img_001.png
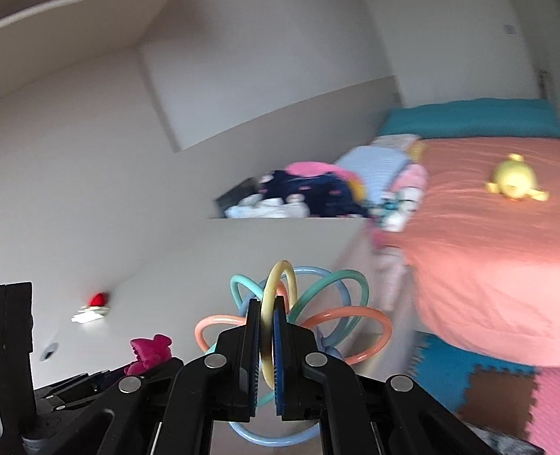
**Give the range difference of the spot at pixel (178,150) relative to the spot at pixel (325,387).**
approx. 64.9 cm

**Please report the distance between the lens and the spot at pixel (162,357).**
approx. 19.4 cm

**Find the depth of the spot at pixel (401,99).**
approx. 225.3 cm

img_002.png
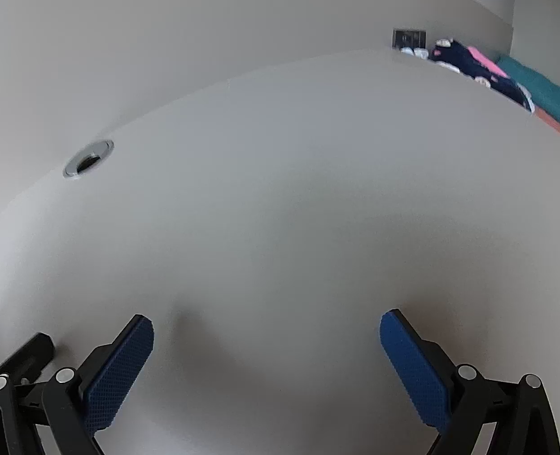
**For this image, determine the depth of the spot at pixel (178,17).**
approx. 23.3 cm

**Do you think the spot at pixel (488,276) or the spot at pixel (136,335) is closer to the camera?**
the spot at pixel (136,335)

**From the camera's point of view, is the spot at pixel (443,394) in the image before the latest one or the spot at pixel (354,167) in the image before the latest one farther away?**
the spot at pixel (354,167) in the image before the latest one

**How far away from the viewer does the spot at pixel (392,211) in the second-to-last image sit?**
approx. 87.0 cm

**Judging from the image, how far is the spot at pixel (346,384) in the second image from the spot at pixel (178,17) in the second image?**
approx. 36.4 cm

